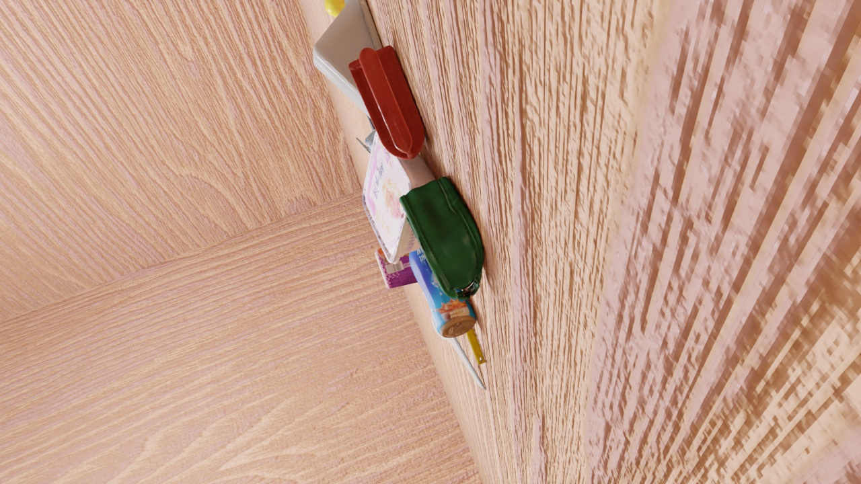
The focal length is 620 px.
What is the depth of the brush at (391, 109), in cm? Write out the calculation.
Edges: (367, 47), (411, 159)
True span parallel to the image plane ≈ 15.3 cm
Apparent span = √((411 − 367)² + (159 − 47)²) = 120 px
Depth = focal length × true span ÷ apparent span = 620 × 15.3 ÷ 120 = 79.0 cm
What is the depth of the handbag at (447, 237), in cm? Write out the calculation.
Edges: (425, 184), (475, 293)
True span parallel to the image plane ≈ 14.7 cm
Apparent span = √((475 − 425)² + (293 − 184)²) = 120 px
Depth = focal length × true span ÷ apparent span = 620 × 14.7 ÷ 120 = 76.0 cm
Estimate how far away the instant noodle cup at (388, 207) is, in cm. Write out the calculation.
Edges: (373, 132), (395, 263)
True span parallel to the image plane ≈ 18.9 cm
Apparent span = √((395 − 373)² + (263 − 132)²) = 133 px
Depth = focal length × true span ÷ apparent span = 620 × 18.9 ÷ 133 = 88.1 cm
